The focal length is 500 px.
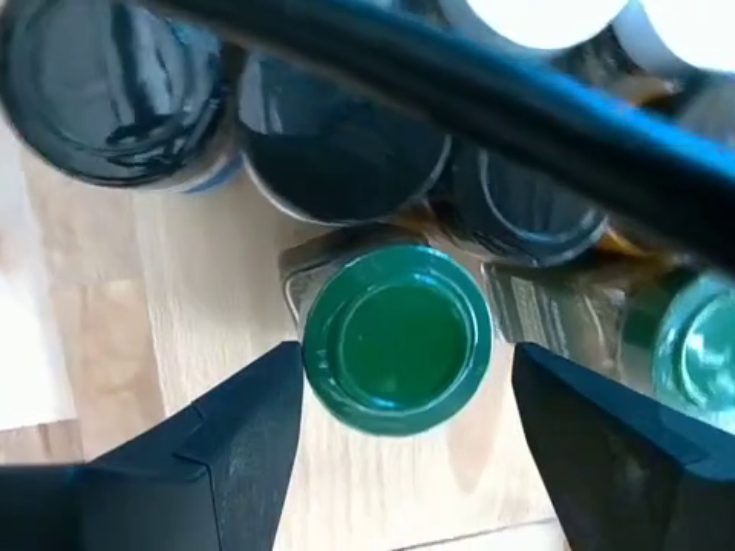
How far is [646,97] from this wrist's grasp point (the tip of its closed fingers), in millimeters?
92

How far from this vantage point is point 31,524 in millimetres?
35

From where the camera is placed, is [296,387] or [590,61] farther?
[590,61]

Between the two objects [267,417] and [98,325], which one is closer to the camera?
[267,417]

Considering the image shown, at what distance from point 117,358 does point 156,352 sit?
20 mm

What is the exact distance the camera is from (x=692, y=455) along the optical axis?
0.06 meters

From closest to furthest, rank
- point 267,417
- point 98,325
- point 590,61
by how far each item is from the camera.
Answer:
point 267,417, point 590,61, point 98,325

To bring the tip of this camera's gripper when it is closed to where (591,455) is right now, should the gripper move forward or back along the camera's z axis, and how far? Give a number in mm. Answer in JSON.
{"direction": "back", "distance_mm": 34}

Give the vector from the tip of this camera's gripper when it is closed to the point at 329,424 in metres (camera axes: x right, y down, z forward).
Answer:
(-0.026, 0.047, 0.109)

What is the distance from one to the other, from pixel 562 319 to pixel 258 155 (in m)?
0.11

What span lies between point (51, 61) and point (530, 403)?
11.3cm

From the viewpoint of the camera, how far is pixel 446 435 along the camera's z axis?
230 mm

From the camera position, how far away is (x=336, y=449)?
220mm

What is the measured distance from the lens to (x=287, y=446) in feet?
0.30

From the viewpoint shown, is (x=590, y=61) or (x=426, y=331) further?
(x=590, y=61)

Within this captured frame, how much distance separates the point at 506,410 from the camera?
0.23 m

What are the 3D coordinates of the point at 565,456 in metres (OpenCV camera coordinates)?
(0.033, 0.031, 0.083)

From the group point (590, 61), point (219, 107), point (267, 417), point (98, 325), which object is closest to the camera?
point (267, 417)

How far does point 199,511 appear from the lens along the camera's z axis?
0.181ft

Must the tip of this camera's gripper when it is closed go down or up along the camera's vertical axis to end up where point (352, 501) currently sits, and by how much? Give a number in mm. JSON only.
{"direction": "down", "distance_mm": 85}

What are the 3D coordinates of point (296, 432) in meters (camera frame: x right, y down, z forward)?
(-0.014, 0.031, 0.097)

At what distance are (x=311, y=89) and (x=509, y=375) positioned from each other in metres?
0.18

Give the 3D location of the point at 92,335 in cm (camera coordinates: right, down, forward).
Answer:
(-13.7, 3.0, 24.3)

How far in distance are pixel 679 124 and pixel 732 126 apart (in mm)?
15

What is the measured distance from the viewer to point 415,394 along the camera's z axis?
0.340 ft

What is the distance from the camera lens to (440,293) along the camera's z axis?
0.339ft
